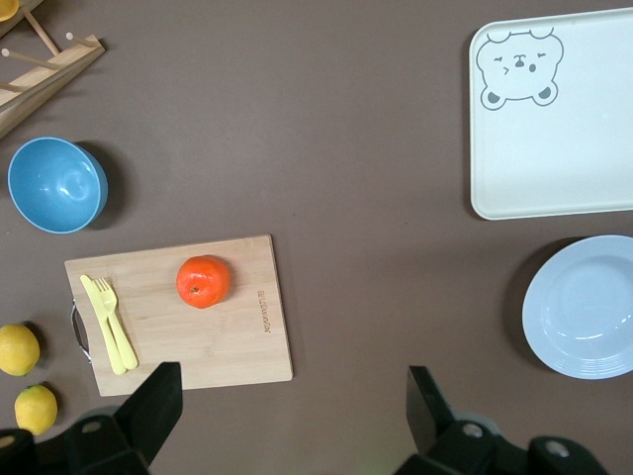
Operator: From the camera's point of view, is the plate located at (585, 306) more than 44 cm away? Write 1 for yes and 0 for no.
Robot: 1
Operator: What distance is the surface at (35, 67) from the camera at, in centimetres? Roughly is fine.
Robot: 56 cm
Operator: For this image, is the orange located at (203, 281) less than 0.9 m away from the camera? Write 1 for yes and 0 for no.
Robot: 1
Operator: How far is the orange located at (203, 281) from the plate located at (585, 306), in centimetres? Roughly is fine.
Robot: 57 cm
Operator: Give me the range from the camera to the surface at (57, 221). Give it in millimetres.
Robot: 569 mm
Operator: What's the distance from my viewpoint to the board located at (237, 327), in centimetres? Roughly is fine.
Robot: 60 cm
